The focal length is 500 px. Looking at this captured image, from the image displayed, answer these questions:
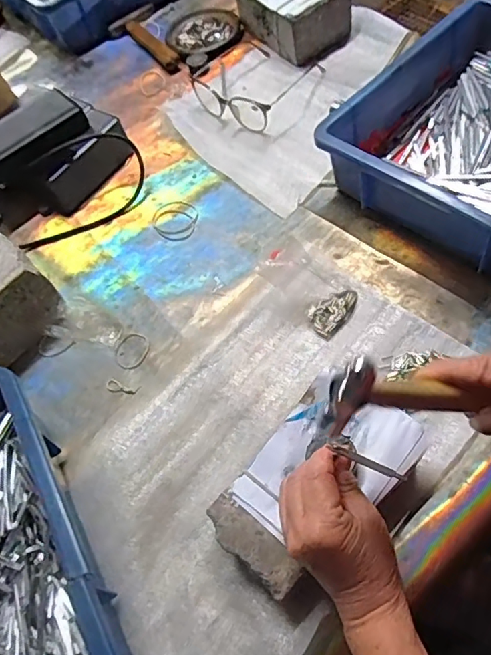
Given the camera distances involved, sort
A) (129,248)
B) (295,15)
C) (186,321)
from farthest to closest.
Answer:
(295,15), (129,248), (186,321)

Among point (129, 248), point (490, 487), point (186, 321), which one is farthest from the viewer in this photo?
point (129, 248)

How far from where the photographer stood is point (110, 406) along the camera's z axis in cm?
49.2

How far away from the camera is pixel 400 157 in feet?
1.931

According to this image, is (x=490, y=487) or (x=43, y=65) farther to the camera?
(x=43, y=65)

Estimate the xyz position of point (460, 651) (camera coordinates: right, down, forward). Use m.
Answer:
(0.187, 0.281, 0.388)

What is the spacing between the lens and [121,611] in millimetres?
374

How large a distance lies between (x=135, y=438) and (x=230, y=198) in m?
0.311

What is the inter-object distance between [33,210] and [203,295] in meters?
0.265

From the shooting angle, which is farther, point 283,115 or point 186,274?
point 283,115

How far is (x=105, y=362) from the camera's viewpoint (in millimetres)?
521

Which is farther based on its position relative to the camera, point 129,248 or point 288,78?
point 288,78

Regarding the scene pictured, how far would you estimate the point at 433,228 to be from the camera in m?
0.488

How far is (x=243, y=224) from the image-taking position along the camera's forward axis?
0.591m

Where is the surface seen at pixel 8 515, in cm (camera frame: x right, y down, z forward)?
(-19.2, 15.5, 40.8)

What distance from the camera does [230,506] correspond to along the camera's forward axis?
37.3 cm

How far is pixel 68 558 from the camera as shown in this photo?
34.6 cm

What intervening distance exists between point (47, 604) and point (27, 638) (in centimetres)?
2.5

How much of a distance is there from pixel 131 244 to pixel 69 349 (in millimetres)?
146

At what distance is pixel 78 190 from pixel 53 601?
1.533 ft

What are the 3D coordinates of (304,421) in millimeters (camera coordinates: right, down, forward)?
(49, 78, 397)

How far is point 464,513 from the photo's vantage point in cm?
37.1

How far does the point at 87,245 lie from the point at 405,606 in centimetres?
51.1
